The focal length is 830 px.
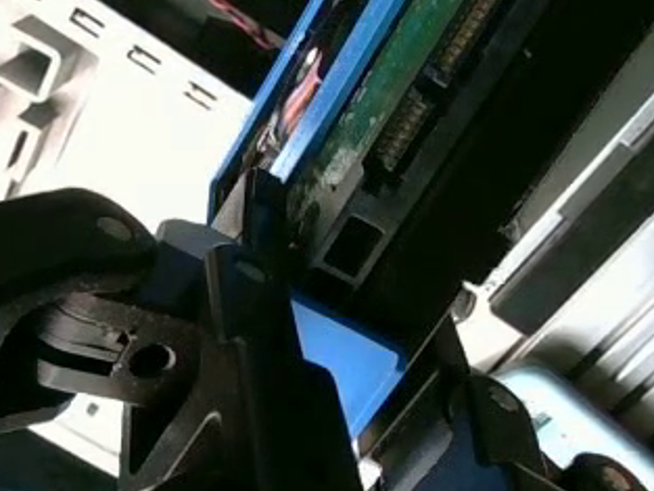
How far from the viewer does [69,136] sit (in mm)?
478

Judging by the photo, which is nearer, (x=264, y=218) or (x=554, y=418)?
(x=264, y=218)

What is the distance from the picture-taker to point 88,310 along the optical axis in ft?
0.347

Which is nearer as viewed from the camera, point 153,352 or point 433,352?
point 153,352

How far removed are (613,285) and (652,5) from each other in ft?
1.326

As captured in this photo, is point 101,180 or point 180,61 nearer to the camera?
point 180,61

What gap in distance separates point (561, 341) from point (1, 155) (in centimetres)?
35.2

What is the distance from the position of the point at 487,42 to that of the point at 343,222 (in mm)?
33

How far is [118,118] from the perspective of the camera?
473mm

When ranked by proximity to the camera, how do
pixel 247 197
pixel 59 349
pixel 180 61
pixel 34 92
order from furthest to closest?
pixel 34 92, pixel 180 61, pixel 247 197, pixel 59 349

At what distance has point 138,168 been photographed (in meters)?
0.483

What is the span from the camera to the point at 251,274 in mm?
119

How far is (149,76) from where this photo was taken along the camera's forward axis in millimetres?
283

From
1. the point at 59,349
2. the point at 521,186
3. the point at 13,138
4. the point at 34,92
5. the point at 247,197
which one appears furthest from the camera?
the point at 13,138

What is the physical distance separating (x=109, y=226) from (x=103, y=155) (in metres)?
0.387

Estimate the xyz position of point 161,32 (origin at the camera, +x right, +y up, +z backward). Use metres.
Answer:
(-0.056, 0.072, -0.284)

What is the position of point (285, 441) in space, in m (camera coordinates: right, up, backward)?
(-0.004, -0.021, -0.086)

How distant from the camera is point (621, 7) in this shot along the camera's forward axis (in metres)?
0.119

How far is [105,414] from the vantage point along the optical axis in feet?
1.851

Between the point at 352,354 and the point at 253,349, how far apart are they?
3.6cm

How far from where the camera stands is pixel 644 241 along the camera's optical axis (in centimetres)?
48.6

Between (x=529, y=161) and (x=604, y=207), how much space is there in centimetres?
18.1

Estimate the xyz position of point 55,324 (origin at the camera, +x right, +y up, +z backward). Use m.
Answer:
(-0.035, -0.010, -0.104)
